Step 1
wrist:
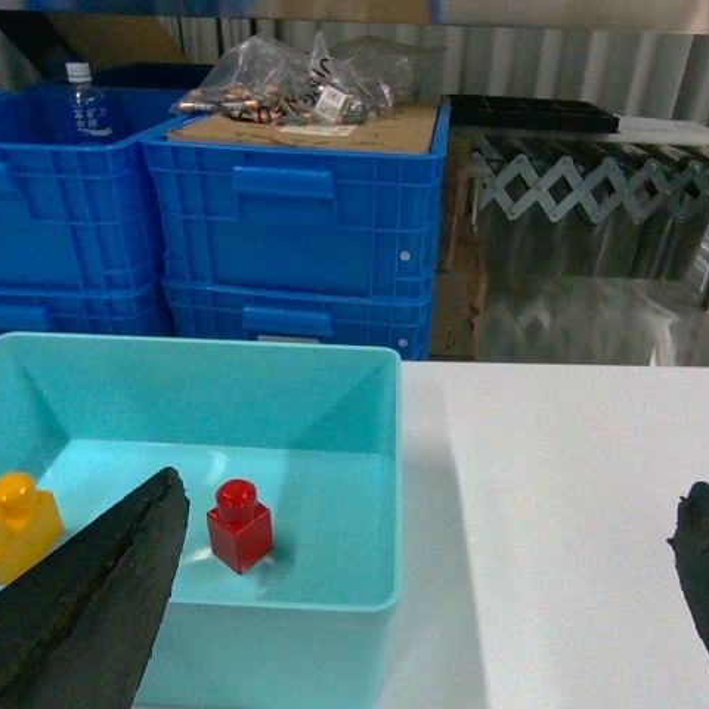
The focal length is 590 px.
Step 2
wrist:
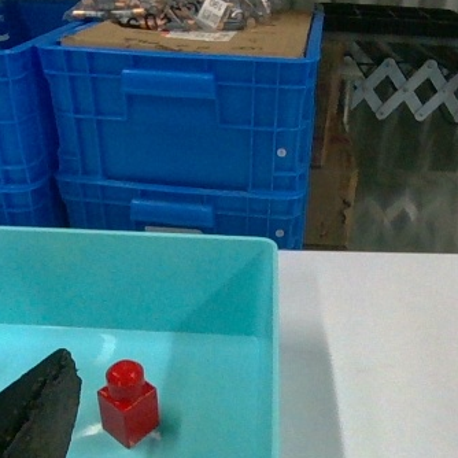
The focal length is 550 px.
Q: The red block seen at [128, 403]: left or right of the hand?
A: left
